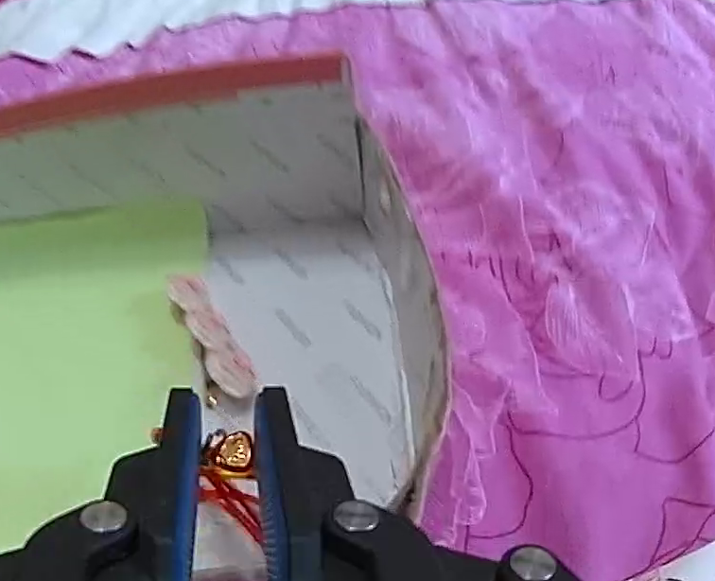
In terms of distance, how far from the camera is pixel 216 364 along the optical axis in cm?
19.3

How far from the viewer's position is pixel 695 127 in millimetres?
286

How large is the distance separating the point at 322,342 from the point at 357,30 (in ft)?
0.879

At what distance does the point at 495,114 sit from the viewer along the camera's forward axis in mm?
301

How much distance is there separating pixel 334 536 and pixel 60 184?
207 millimetres

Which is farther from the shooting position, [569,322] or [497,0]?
[497,0]

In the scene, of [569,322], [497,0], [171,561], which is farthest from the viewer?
[497,0]

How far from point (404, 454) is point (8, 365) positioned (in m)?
0.163

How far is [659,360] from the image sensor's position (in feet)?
0.634

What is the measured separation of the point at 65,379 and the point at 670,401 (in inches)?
8.84

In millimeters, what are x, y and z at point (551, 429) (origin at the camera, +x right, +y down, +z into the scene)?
(64, 44, 177)

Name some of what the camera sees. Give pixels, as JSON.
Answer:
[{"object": "gold pendant", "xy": [234, 451]}]

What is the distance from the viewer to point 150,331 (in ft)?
0.713

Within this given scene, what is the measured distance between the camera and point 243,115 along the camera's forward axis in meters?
0.202

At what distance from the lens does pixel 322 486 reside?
0.293 feet

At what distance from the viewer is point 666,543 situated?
5.63 inches

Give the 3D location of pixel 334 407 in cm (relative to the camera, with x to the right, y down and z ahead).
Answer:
(-0.7, 3.9, 19.1)

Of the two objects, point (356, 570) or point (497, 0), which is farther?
point (497, 0)
